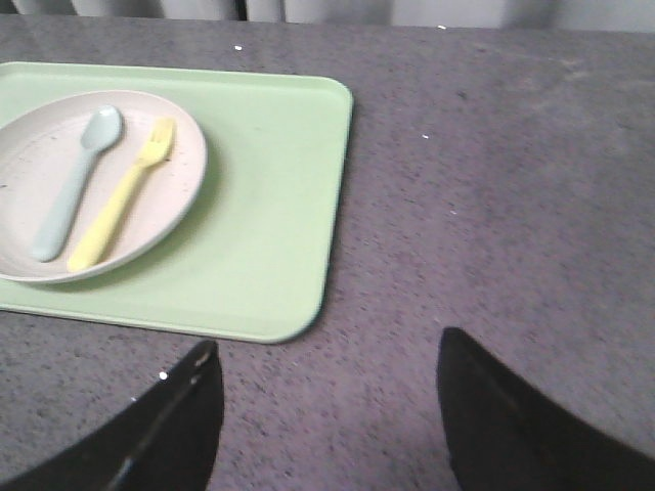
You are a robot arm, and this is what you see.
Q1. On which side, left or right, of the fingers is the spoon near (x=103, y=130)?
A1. Left.

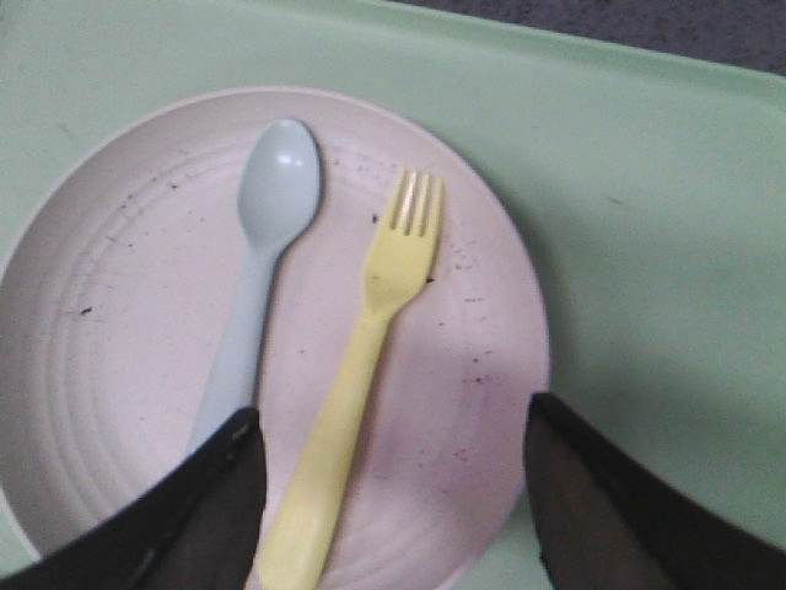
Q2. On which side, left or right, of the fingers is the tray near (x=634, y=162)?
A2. Right.

